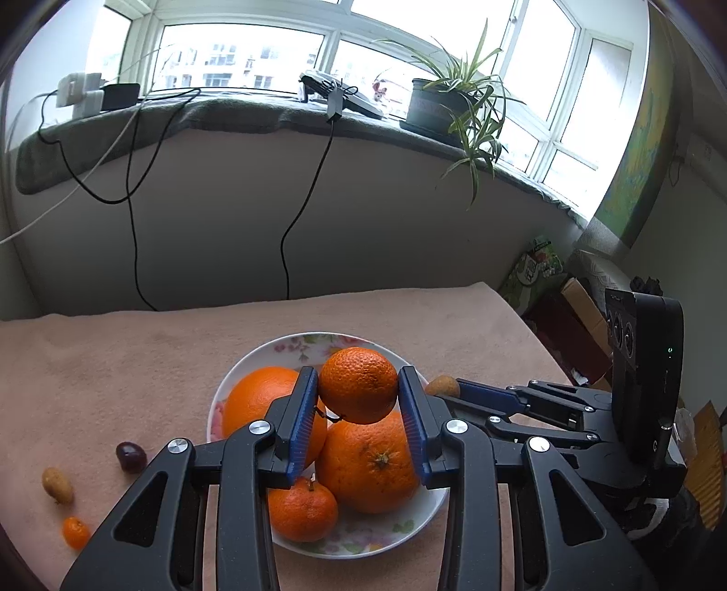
how much farther the surface at (333, 162) is than the brown kiwi-like fruit located at (442, 386) - 17.7 centimeters
depth to the small tangerine located at (301, 511) - 11.1 centimeters
3D dist the surface at (333, 162) to the surface at (516, 115) - 161.4 centimeters
Euclidean the brown kiwi-like fruit located at (442, 386)–the small tangerine located at (301, 511) - 12.1 centimeters
the surface at (487, 209) distance from viewpoint - 55.0 centimeters
the surface at (306, 125) depth from viewpoint - 30.5 centimeters
